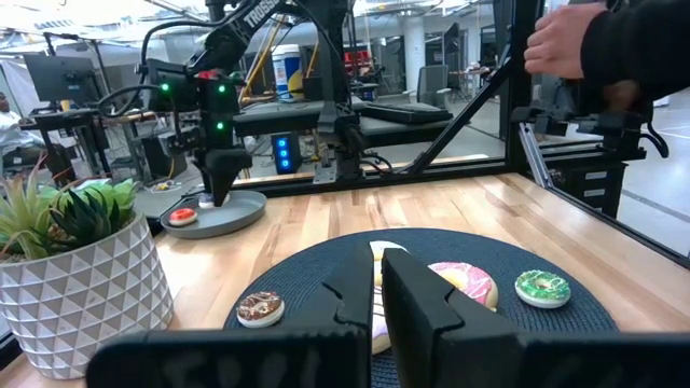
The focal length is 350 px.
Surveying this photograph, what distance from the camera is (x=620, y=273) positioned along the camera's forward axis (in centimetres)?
40.7

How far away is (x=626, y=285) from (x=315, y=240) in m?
0.41

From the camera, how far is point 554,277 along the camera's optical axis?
36.8 centimetres

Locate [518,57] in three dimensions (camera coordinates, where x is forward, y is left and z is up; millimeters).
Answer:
(682, -335, 275)

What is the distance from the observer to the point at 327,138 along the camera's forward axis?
73.0cm

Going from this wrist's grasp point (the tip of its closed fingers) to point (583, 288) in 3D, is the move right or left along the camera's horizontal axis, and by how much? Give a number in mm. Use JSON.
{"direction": "right", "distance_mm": 247}

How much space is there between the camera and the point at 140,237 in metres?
0.35

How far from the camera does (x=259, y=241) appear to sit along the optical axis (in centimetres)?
57.9

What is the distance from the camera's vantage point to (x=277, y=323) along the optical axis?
1.241 feet

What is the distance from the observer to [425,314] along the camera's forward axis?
0.214 feet

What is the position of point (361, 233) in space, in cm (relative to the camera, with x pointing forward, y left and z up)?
(56.0, -2.2, -5.8)

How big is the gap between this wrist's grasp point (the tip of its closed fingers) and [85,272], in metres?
0.32

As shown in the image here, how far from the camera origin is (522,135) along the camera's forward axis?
73.4 cm

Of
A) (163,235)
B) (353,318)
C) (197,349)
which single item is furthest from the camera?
(163,235)

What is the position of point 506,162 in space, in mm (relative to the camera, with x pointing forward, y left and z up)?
(776, -353, 78)

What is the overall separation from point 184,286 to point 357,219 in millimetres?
292

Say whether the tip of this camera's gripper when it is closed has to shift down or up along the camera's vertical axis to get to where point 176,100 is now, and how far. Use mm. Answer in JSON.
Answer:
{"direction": "up", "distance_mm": 165}

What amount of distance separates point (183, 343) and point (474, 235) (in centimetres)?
52.4

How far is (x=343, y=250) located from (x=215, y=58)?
36.3cm

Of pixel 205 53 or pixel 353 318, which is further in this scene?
pixel 205 53

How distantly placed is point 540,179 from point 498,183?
0.270 feet

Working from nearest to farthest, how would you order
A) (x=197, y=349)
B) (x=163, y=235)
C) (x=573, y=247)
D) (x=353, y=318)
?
(x=197, y=349) < (x=353, y=318) < (x=573, y=247) < (x=163, y=235)

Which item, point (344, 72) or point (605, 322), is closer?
point (605, 322)

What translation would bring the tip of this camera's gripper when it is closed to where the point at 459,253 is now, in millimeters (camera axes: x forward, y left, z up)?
(362, -141, -57)

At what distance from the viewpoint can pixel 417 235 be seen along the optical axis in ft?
1.76

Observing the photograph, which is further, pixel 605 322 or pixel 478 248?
pixel 478 248

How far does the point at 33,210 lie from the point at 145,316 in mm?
146
